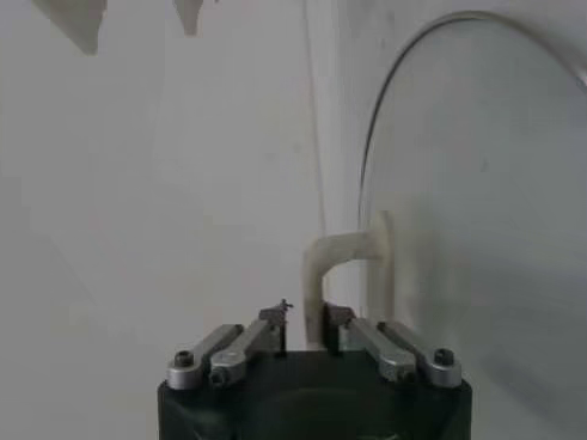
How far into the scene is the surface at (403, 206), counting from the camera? The camera is 24.9 cm from the surface at (403, 206).
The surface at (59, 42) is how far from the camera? 52.0 cm, roughly.
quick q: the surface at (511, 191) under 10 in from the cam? Yes.
